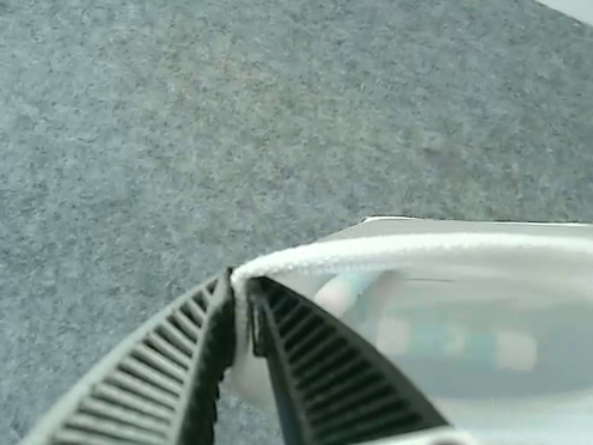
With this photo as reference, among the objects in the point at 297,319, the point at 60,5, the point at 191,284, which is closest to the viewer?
the point at 297,319

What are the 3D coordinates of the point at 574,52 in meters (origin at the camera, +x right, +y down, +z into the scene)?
(0.205, -0.125, 0.399)

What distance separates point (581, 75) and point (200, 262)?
0.303 meters

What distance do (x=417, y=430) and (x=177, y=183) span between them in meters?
0.268

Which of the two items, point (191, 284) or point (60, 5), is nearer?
point (191, 284)

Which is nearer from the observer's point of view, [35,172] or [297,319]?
[297,319]

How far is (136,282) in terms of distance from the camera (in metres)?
0.299

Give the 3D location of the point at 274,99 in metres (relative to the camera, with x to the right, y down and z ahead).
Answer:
(-0.015, -0.081, 0.357)

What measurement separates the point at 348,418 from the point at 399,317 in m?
0.085

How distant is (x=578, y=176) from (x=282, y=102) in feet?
0.660

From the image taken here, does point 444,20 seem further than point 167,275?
Yes

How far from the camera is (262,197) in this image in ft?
1.071

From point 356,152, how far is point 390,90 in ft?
0.186

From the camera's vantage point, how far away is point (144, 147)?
33.5 cm

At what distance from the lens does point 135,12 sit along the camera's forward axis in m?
0.379

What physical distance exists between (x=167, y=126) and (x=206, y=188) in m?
0.051

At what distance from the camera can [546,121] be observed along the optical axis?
370mm

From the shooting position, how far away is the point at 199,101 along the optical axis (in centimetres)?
35.3

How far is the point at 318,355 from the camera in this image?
9.8 centimetres

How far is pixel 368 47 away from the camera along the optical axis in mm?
382

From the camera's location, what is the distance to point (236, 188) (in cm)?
32.8

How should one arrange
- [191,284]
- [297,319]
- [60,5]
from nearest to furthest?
[297,319]
[191,284]
[60,5]

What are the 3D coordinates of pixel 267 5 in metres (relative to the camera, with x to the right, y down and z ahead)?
(-0.021, -0.157, 0.391)
